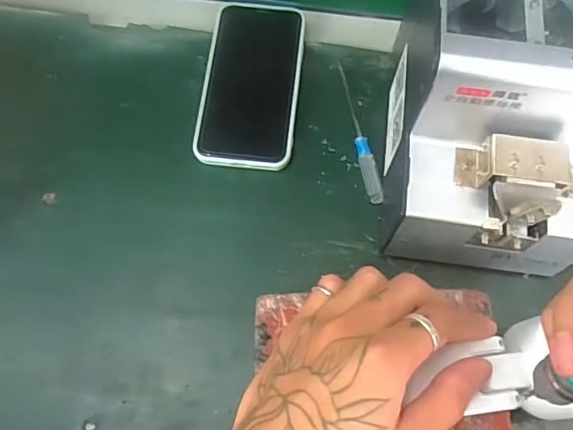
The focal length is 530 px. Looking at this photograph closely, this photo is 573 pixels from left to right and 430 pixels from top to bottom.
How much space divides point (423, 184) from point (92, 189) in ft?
0.792

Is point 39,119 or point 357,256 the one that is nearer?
point 357,256

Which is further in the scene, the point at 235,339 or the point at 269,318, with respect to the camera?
the point at 235,339

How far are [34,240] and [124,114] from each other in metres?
0.117

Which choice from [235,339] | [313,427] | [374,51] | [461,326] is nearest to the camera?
[313,427]

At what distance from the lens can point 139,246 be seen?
0.390 m

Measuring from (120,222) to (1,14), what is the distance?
207mm

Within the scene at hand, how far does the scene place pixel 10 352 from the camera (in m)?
0.364

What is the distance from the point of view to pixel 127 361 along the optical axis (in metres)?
0.363

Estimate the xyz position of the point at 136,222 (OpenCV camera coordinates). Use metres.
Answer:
(-0.110, 0.006, 0.394)

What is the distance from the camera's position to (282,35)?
1.411 ft

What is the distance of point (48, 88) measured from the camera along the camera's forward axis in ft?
1.411

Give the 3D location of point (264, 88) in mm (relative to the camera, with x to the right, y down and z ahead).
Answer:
(-17, -100, 419)

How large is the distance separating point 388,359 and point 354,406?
0.026 metres

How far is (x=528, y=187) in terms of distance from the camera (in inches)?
11.75

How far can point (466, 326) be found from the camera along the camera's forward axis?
28.1cm

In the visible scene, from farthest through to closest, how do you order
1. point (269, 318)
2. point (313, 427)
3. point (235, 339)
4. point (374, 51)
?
point (374, 51), point (235, 339), point (269, 318), point (313, 427)

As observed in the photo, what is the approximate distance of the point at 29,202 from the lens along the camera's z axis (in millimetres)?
391

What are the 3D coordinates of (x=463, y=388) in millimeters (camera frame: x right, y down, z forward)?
(90, 88, 272)

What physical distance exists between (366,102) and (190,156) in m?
0.147

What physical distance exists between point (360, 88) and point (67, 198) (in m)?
0.243

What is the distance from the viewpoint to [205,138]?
406 mm

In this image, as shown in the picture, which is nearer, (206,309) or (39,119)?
(206,309)
